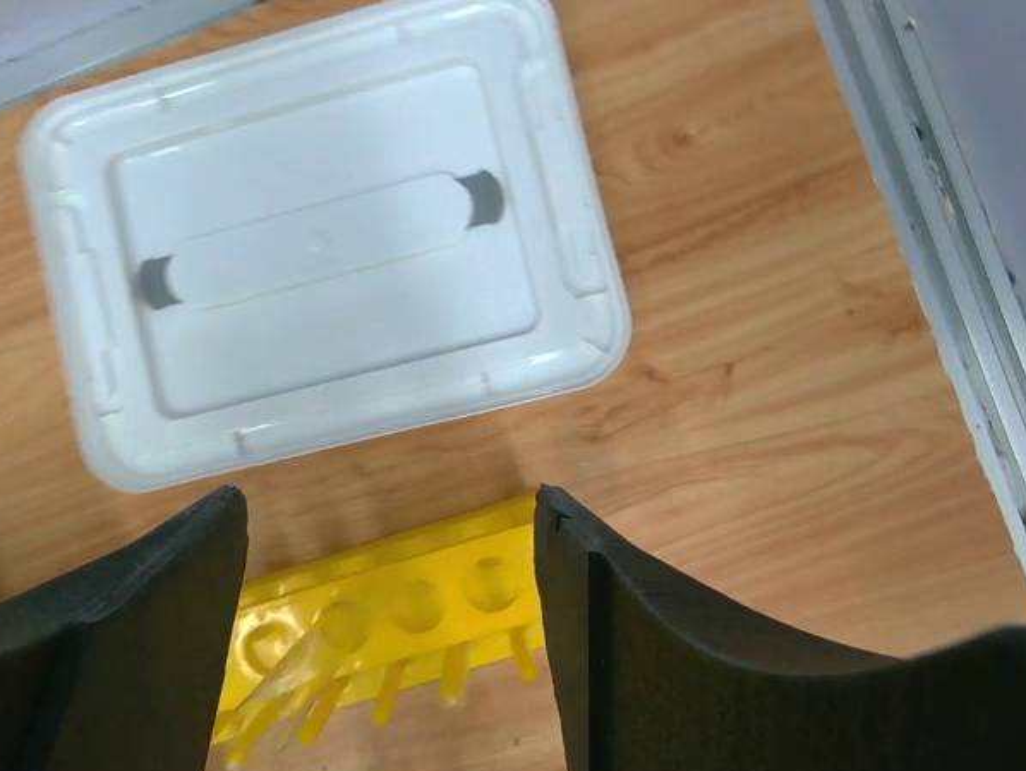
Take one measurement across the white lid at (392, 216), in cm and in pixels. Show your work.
Real span: about 29.9 cm
Edge pixels: (51, 298), (590, 170)
Apparent span = sqrt((590 - 51)^2 + (298 - 170)^2) = 554 px
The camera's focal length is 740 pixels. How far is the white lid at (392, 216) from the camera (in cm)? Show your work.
Distance from the camera = focal length * real span / apparent span = 740 * 29.9 / 554 = 39.9 cm
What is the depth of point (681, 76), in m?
0.383
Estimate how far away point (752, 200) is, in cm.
37.9
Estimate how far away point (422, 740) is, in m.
0.390
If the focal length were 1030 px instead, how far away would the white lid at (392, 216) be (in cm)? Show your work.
Distance from the camera = focal length * real span / apparent span = 1030 * 29.9 / 554 = 55.6 cm
